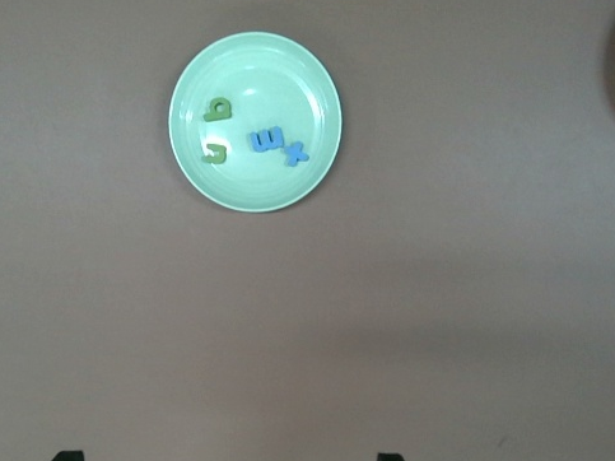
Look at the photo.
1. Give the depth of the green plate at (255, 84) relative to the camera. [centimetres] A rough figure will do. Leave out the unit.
58
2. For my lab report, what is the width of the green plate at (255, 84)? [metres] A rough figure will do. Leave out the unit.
0.20
